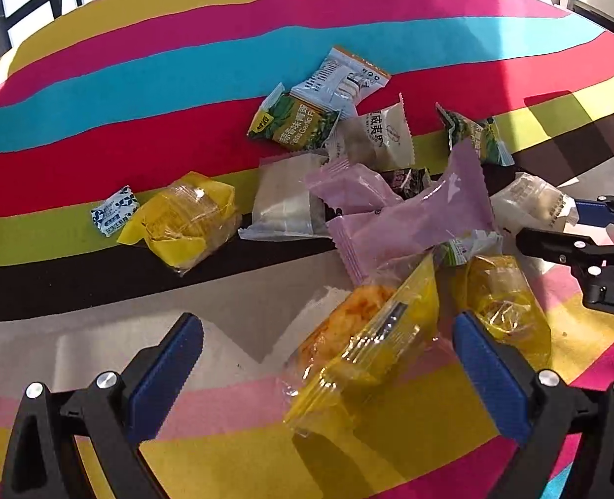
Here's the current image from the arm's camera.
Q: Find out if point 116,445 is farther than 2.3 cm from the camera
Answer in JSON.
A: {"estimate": true}
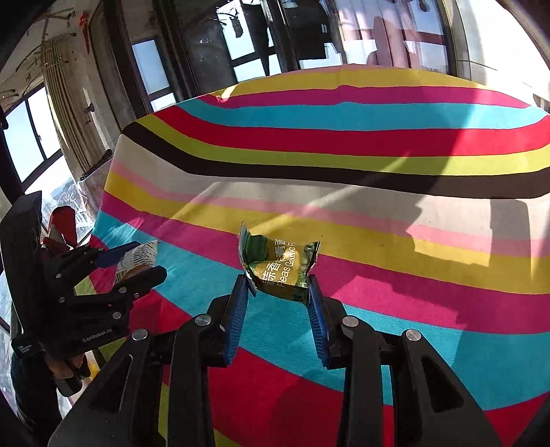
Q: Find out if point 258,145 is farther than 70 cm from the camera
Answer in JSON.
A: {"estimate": false}
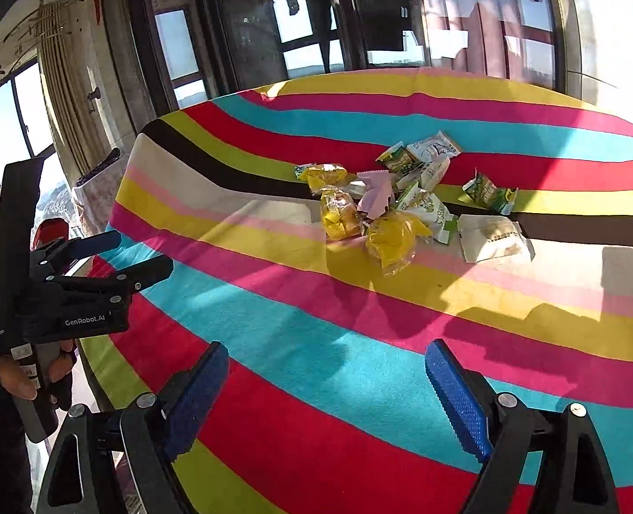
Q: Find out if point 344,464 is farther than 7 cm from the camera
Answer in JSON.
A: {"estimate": true}
